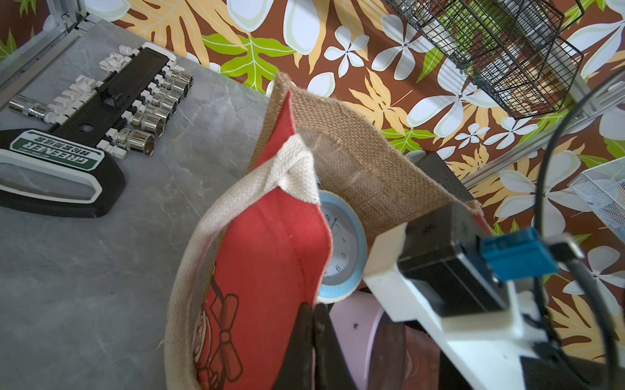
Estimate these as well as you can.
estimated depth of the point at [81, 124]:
10.8 inches
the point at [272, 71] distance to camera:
20.2 inches
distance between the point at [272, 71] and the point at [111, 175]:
15.0 inches
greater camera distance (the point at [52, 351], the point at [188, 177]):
the point at [188, 177]
